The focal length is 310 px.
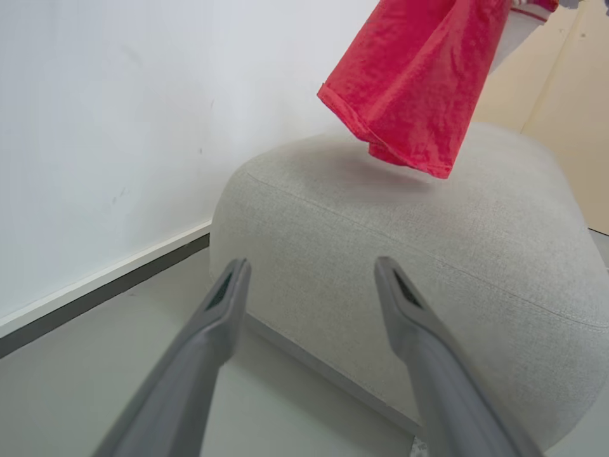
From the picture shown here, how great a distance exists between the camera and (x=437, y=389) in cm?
6.1

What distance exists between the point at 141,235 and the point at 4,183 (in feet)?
0.818

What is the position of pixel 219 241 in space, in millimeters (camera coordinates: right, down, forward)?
(-137, 22, 501)

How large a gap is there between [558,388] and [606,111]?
1363mm

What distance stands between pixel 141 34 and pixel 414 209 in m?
0.490

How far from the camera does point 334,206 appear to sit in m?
0.405

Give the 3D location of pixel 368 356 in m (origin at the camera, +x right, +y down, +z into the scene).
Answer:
(0.085, 0.170, 0.400)

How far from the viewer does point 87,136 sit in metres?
0.472

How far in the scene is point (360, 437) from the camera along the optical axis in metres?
0.475

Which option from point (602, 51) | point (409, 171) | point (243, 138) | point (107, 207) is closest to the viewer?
point (409, 171)

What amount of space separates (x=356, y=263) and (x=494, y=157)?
42.7cm

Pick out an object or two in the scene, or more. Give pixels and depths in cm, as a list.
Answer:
- seat (406, 254): 36.0 cm

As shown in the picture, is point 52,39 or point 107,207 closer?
point 52,39

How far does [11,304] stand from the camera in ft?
1.515

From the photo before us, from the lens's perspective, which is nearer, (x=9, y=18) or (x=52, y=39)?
(x=9, y=18)

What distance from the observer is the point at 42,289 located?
495 millimetres

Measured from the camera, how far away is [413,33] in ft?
1.181

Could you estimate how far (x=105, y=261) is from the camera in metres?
0.580
